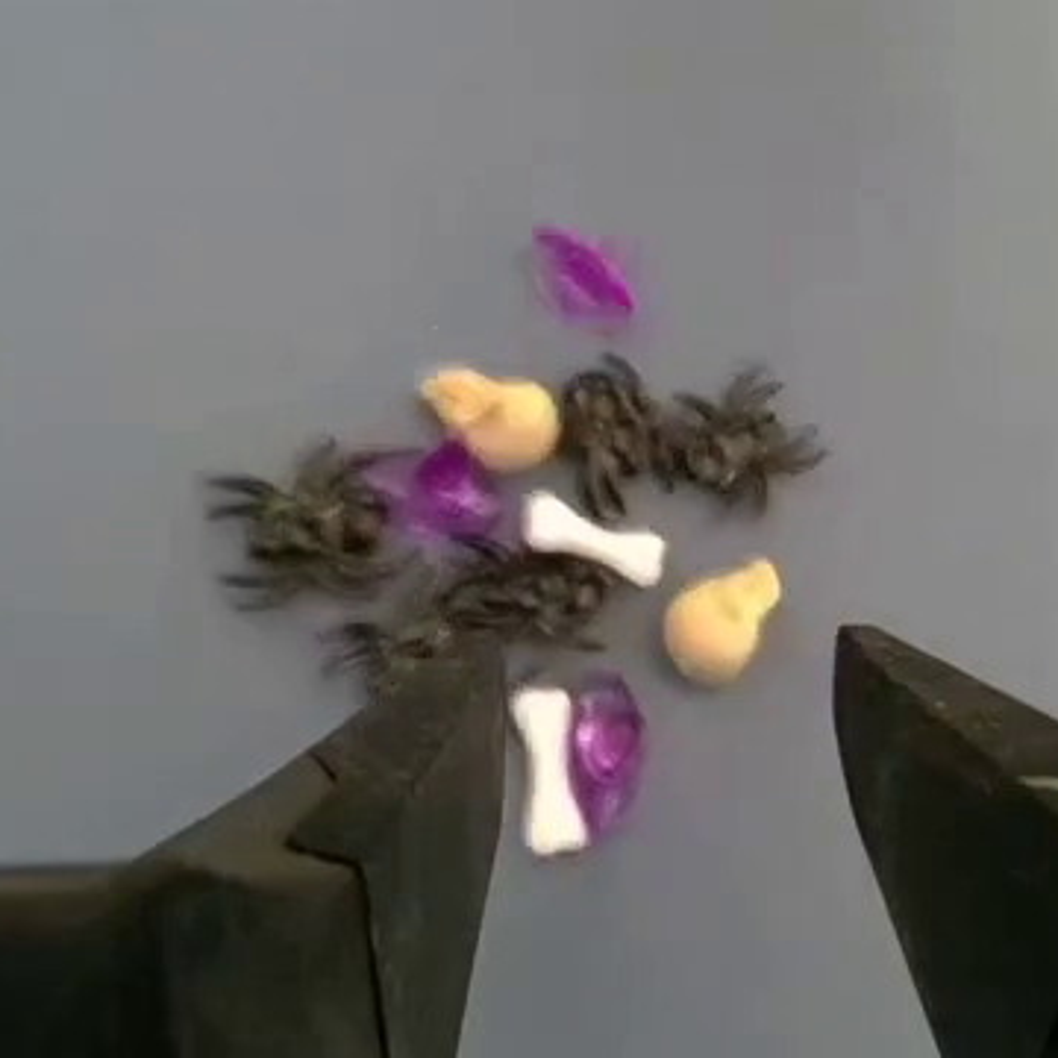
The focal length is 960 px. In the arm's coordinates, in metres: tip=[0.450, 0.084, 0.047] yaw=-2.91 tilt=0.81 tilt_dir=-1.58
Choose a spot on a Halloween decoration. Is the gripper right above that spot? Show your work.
Halloween decoration: at (718, 612)
Going straight down, the gripper lands at: (575, 763)
Gap right in the picture ≈ 0.022 m
Gap up in the picture ≈ 0.024 m
Picture right, in the arm's axes = (cos(yaw), sin(yaw)) = (cos(-2.91), sin(-2.91)) = (-0.973, -0.230)
Picture up, in the arm's axes = (-sin(yaw), cos(yaw)) = (0.230, -0.973)
Move = gap right * picture right + gap up * picture up = 0.022 * (-0.973, -0.230) + 0.024 * (0.230, -0.973) = (-0.016, -0.028) m
Goal = tip + move = (0.450, 0.084) + (-0.016, -0.028) = (0.434, 0.056) m
Length of the move = sqrt((-0.016)^2 + (-0.028)^2) = 0.032 m
Lined up (within 0.02 m)? 0.032 >= 0.02, so no
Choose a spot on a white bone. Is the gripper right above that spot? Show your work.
White bone: at (556, 530)
Going straight down, the gripper lands at: (575, 763)
Gap right in the picture ≈ -0.005 m
Gap up in the picture ≈ 0.037 m
Picture right, in the arm's axes = (cos(yaw), sin(yaw)) = (cos(-2.91), sin(-2.91)) = (-0.973, -0.230)
Picture up, in the arm's axes = (-sin(yaw), cos(yaw)) = (0.230, -0.973)
Move = gap right * picture right + gap up * picture up = -0.005 * (-0.973, -0.230) + 0.037 * (0.230, -0.973) = (0.013, -0.035) m
Goal = tip + move = (0.450, 0.084) + (0.013, -0.035) = (0.463, 0.049) m
Length of the move = sqrt(0.013^2 + (-0.035)^2) = 0.037 m
Lined up (within 0.02 m)? 0.037 >= 0.02, so no
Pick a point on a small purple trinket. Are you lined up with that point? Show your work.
Small purple trinket: at (583, 280)
Going straight down, the gripper lands at: (575, 763)
Gap right in the picture ≈ 0.000 m
Gap up in the picture ≈ 0.089 m
Picture right, in the arm's axes = (cos(yaw), sin(yaw)) = (cos(-2.91), sin(-2.91)) = (-0.973, -0.230)
Picture up, in the arm's axes = (-sin(yaw), cos(yaw)) = (0.230, -0.973)
Move = gap right * picture right + gap up * picture up = 0.000 * (-0.973, -0.230) + 0.089 * (0.230, -0.973) = (0.020, -0.087) m
Goal = tip + move = (0.450, 0.084) + (0.020, -0.087) = (0.470, -0.003) m
Length of the move = sqrt(0.020^2 + (-0.087)^2) = 0.089 m
Lined up (within 0.02 m)? 0.089 >= 0.02, so no
